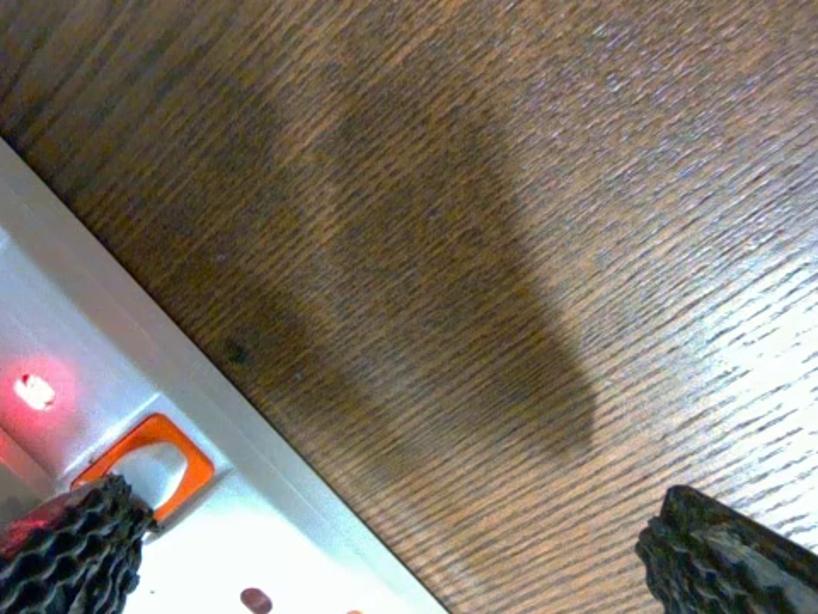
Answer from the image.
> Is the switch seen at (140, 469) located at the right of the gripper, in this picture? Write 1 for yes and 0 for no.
0
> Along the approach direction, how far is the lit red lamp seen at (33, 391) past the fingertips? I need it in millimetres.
6 millimetres
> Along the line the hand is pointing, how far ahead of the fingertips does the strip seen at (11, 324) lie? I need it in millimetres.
9 millimetres
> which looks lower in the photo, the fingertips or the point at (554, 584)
the point at (554, 584)
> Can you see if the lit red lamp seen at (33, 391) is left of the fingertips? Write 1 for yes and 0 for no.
1
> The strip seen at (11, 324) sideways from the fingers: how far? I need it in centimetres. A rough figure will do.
6 centimetres to the left
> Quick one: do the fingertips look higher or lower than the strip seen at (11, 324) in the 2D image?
lower
